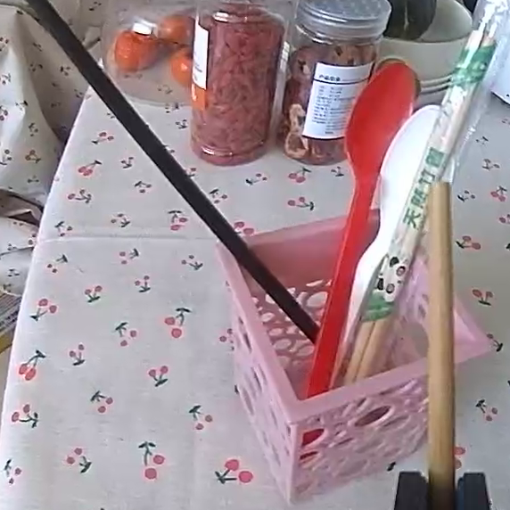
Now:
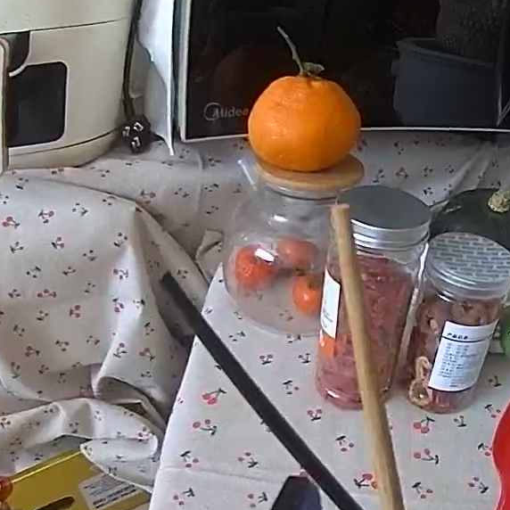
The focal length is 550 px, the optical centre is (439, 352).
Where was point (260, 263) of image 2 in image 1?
[139, 40]
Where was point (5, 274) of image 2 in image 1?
out of view
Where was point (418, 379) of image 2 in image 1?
[293, 130]
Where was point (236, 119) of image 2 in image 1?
out of view
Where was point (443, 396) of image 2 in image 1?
[319, 145]
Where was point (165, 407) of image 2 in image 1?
hidden
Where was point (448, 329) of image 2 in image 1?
[320, 70]
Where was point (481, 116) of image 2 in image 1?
out of view
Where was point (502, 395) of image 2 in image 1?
hidden
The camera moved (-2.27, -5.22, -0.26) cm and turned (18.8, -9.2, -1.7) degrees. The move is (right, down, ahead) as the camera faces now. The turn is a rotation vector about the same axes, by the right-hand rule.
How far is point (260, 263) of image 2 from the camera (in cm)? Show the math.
Same point in image 1: (139, 40)
Lens distortion: too large to triangulate
Depth by eye ≈ 42.0 cm
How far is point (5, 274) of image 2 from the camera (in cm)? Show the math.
Same point in image 1: out of view, so can't triangulate
Depth by eye ≈ 36.5 cm
